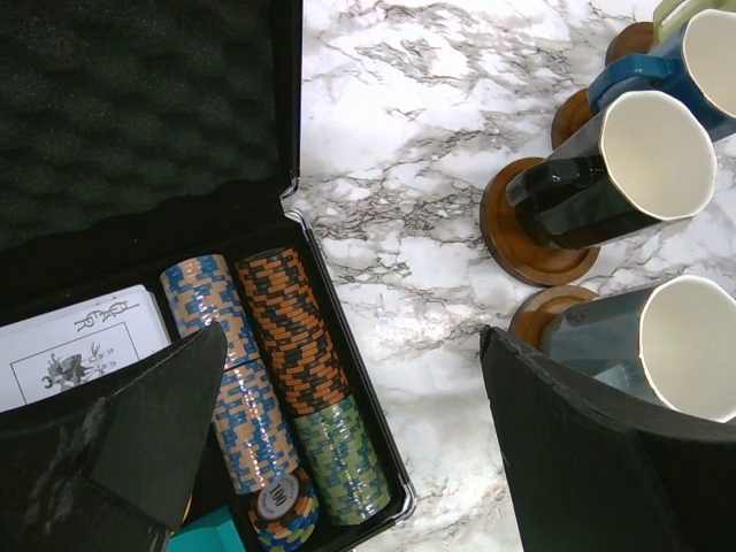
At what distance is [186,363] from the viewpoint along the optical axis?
0.118m

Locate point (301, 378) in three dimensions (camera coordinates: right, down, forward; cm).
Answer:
(-4.0, 5.7, 26.3)

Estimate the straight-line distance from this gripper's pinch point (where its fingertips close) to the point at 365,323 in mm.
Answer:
176

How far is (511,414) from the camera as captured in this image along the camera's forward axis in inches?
4.71

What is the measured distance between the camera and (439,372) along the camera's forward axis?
0.332 metres

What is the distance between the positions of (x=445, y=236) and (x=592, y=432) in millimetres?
285

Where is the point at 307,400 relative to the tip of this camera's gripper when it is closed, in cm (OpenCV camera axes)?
(-3.1, 5.1, 11.3)

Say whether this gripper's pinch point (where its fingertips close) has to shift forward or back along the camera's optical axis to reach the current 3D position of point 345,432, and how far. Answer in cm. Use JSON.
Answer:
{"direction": "forward", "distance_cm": 11.2}

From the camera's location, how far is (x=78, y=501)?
7.5 cm

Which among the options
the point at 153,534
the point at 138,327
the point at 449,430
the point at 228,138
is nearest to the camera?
the point at 153,534

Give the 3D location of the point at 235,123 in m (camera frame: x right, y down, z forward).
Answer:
(-0.071, -0.082, 0.233)

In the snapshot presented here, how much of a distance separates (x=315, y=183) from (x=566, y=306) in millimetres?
218

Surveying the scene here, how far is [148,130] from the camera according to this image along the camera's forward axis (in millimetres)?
214

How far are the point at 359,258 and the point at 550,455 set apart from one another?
0.820 feet

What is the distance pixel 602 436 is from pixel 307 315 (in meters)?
0.212

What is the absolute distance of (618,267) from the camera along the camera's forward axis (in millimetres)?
390

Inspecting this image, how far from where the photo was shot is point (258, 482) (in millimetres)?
245

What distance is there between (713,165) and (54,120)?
354 millimetres

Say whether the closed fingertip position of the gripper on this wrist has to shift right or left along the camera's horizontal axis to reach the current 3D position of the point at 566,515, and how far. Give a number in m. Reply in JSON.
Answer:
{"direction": "right", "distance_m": 0.044}

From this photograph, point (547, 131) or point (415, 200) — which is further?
point (547, 131)

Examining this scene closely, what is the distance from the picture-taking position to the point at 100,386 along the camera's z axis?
0.093 m

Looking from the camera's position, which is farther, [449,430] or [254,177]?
[449,430]

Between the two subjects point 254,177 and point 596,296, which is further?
point 596,296

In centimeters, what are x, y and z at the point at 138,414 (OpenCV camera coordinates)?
(-4.9, 2.8, 9.4)

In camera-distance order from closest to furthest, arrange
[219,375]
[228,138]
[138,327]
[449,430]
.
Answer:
[219,375] → [228,138] → [138,327] → [449,430]

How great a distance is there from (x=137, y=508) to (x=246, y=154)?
0.672ft

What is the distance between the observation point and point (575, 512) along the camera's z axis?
8.2 centimetres
